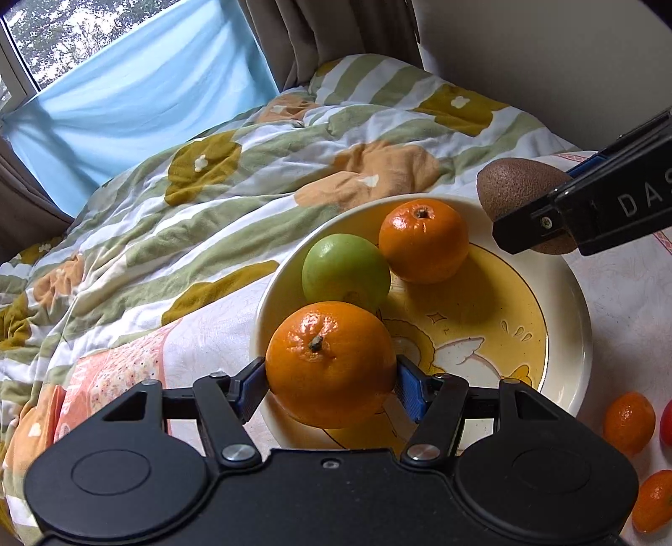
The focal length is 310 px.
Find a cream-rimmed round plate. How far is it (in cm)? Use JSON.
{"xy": [582, 303], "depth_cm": 13.6}
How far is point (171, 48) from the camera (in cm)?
83.9
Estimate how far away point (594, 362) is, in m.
0.14
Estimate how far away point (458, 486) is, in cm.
4.9
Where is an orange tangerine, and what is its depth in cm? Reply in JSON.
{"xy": [423, 240], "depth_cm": 17.6}
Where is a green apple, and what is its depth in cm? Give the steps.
Location: (345, 271)
Endpoints: (303, 263), (390, 279)
Size in pixels = √((390 - 303)² + (279 - 263)²) = 88 px
True size ≈ 5.2 cm
Distance = focal length · true size / size in pixels = 310 · 5.2 / 88 = 18.3 cm
